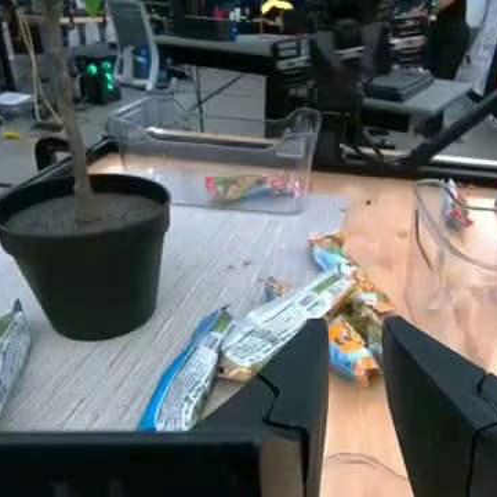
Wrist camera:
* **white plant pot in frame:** No
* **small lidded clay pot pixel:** Small lidded clay pot not visible
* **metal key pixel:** No metal key in view
